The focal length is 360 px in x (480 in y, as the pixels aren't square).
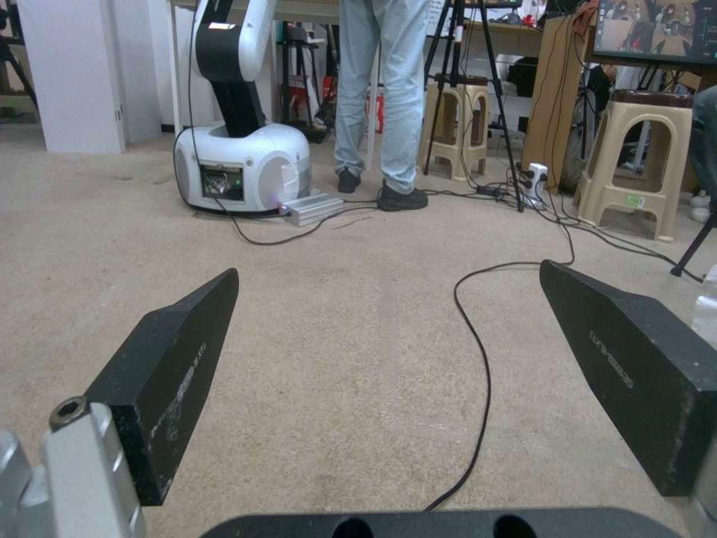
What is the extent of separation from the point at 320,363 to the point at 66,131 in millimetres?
2261

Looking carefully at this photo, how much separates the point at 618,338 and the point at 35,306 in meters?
1.184

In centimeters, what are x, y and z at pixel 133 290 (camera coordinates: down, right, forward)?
(4.5, -61.8, 98.5)

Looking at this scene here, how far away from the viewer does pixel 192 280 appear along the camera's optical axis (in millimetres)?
1038

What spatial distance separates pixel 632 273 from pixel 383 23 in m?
1.212

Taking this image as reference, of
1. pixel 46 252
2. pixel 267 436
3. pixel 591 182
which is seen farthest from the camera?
pixel 591 182

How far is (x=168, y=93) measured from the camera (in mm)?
2835

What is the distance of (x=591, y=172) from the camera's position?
1853mm

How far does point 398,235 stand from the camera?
141.3 cm

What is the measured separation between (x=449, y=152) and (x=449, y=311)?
1.385m

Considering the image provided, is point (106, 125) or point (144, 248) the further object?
point (106, 125)

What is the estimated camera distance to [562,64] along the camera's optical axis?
2.068 m

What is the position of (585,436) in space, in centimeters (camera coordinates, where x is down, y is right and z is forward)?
(23.7, 42.5, 67.4)

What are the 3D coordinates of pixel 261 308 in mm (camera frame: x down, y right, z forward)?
(80, -258, 954)

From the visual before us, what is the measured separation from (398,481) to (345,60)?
149.7cm

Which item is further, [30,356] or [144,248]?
[144,248]

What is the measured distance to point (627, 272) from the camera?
4.306ft

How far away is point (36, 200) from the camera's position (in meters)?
1.488

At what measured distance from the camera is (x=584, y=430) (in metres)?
0.687

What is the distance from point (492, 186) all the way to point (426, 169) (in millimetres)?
410

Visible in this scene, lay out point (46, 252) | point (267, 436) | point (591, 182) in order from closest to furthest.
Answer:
point (267, 436) < point (46, 252) < point (591, 182)

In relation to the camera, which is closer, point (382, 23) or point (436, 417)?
point (436, 417)

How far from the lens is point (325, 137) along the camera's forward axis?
2854 millimetres
